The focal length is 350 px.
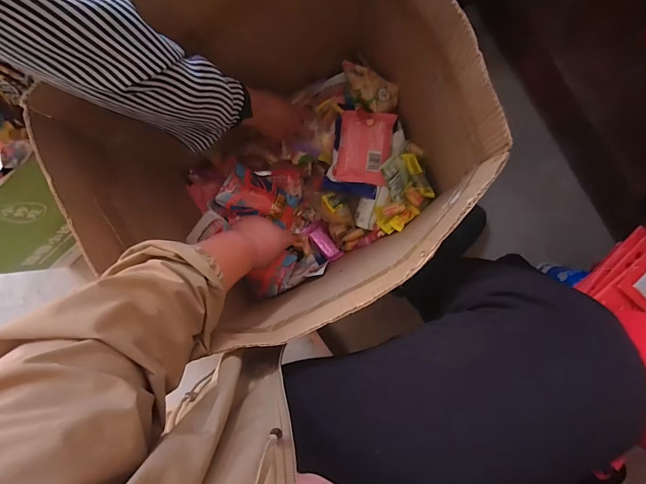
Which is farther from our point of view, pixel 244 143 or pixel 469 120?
pixel 244 143

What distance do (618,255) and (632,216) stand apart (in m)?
0.166

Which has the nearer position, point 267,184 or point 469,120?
point 469,120

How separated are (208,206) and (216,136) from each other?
26.0 cm

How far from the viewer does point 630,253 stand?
1.661ft

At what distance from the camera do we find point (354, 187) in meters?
0.705

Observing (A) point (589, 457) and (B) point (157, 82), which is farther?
(B) point (157, 82)

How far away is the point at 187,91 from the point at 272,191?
0.357 metres

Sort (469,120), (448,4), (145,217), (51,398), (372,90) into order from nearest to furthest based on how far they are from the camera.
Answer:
1. (51,398)
2. (448,4)
3. (469,120)
4. (145,217)
5. (372,90)

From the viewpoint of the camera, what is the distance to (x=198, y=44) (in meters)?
0.490

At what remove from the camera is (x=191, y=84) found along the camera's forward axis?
407mm

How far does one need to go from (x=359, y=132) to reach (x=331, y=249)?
246 millimetres

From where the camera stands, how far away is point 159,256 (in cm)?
35.5

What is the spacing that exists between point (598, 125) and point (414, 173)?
34.1 centimetres

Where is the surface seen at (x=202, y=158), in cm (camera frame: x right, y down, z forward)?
(-26.3, -18.4, 75.9)

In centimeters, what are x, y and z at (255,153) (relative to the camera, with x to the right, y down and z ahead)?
(-15.3, -20.0, 78.4)

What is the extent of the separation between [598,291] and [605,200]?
10.92 inches

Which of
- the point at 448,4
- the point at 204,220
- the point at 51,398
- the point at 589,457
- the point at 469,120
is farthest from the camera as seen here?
the point at 204,220

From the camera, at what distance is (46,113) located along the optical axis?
1.350ft

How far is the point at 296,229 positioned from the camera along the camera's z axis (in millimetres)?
773

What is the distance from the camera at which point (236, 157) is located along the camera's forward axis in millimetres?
771

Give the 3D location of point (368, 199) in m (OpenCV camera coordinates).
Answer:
(0.093, -0.087, 0.715)

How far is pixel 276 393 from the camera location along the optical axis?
32.7 cm
